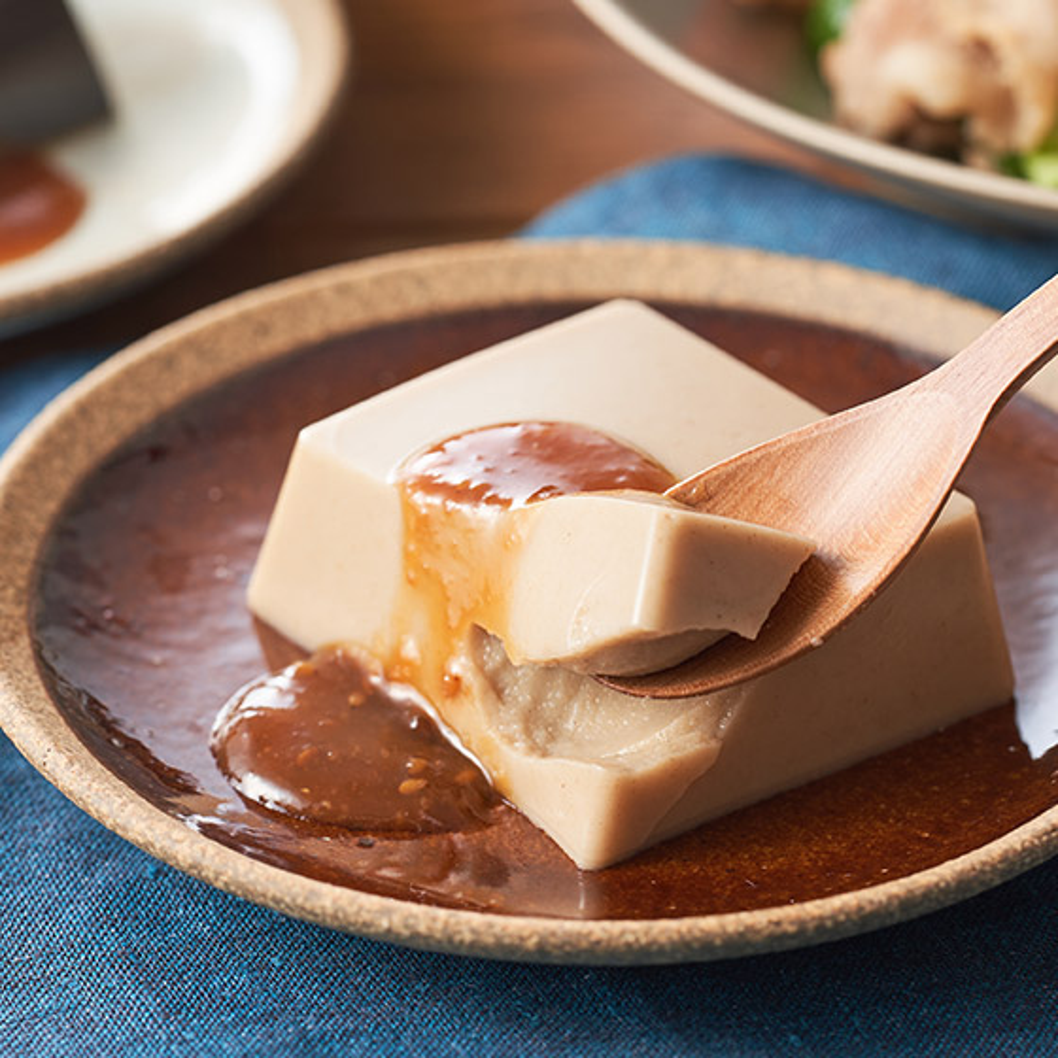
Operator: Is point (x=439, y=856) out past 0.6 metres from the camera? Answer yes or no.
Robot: no
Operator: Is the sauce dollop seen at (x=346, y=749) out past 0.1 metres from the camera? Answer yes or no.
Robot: yes
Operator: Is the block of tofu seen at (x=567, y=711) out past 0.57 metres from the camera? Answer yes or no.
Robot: no
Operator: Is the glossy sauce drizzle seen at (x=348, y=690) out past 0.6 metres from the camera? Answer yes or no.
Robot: no
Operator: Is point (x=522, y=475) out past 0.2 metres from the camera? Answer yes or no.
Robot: yes
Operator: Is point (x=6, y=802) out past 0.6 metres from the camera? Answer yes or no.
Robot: no
